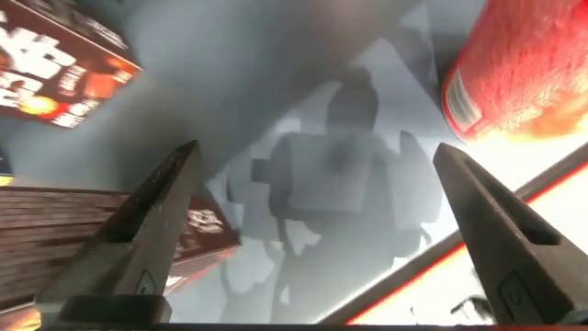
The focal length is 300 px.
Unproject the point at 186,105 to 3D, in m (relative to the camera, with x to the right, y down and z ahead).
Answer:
(-0.083, -0.048, 0.231)

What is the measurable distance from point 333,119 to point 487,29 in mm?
102

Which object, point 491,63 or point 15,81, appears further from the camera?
point 15,81

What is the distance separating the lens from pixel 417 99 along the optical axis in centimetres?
18.4

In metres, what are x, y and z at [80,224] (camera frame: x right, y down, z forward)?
(-0.082, 0.022, 0.113)

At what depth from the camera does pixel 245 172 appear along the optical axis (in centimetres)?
21.2

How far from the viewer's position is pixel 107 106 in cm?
25.5

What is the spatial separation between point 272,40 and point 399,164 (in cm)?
12.3

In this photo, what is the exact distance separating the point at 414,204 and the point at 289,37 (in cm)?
13.9

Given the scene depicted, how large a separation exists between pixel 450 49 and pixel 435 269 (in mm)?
131

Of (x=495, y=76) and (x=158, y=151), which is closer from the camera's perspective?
(x=495, y=76)

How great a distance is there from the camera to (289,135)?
0.205 m

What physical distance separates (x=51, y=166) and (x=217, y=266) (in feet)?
0.604

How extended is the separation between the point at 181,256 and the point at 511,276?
0.442 feet

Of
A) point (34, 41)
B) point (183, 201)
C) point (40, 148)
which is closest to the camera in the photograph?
point (183, 201)

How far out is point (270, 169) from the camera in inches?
8.15

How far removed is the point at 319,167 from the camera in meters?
0.197

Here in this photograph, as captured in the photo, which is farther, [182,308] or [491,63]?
[182,308]

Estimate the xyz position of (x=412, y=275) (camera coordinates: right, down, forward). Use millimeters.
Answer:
(70, 63, 176)

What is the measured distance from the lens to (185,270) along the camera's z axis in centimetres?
16.6

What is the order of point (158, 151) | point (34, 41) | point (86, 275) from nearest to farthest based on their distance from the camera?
point (86, 275) → point (34, 41) → point (158, 151)

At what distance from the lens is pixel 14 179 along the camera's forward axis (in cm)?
27.6

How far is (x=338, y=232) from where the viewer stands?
190 mm
